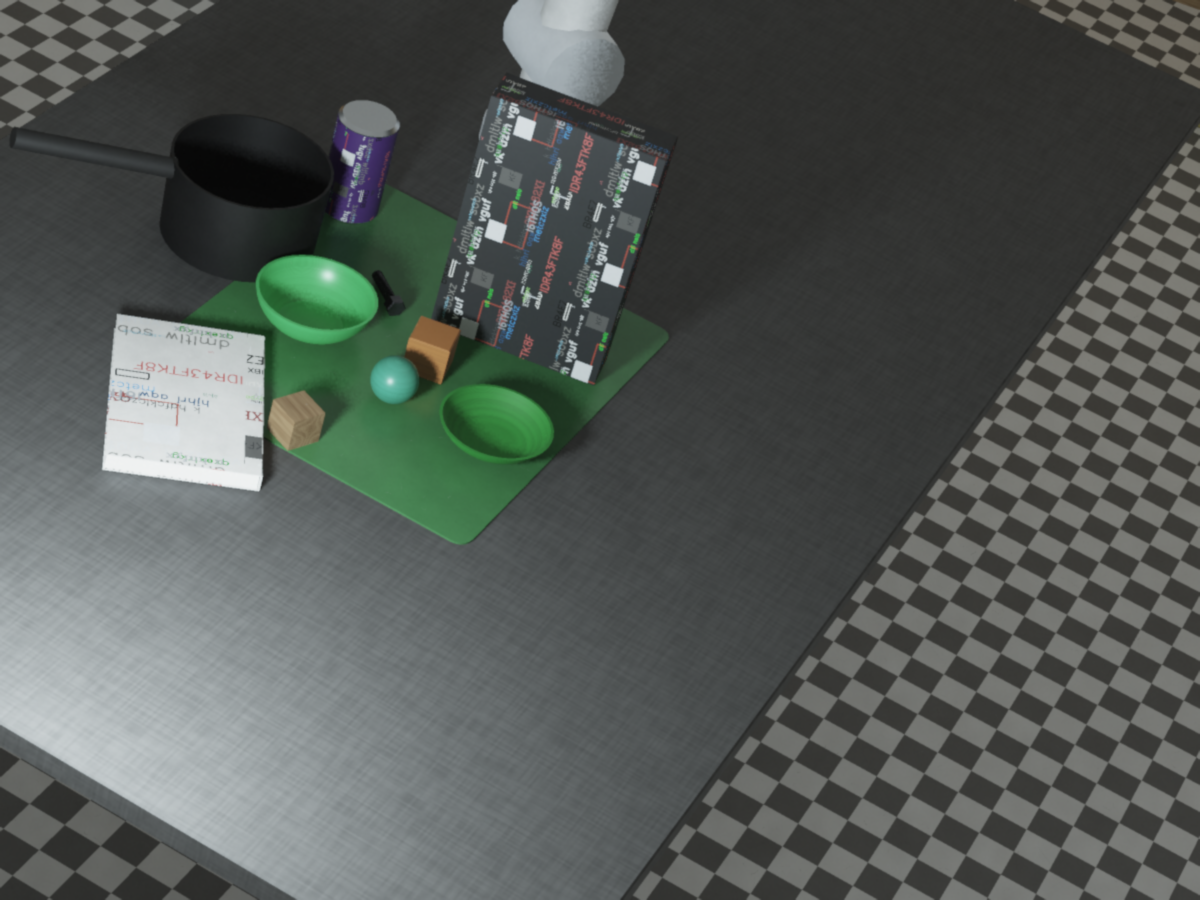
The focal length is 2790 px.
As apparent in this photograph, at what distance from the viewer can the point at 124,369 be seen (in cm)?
270.2

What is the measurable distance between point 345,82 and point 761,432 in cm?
69.2

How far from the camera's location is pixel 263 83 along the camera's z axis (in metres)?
3.19

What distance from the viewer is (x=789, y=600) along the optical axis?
272.1cm

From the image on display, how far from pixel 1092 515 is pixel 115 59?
1.84 metres

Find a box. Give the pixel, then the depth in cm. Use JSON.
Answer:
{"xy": [551, 227], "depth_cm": 280.7}

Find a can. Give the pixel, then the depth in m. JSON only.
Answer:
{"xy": [360, 160], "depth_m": 2.958}

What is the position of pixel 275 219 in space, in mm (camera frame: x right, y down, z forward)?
(-330, -235, 2843)

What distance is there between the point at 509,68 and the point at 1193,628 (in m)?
1.63

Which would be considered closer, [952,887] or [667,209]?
[667,209]

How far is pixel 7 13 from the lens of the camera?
4862mm

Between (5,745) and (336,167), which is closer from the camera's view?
(5,745)

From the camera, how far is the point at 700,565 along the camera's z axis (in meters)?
2.73

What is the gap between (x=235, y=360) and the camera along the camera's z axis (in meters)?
2.75

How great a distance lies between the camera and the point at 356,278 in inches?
113.34

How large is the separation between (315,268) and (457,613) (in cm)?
48.0

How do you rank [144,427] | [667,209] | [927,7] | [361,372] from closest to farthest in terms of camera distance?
1. [144,427]
2. [361,372]
3. [667,209]
4. [927,7]

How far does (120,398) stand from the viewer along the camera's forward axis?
8.750 ft

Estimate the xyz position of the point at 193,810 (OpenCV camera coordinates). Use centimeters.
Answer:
(-33.7, 29.9, 231.9)
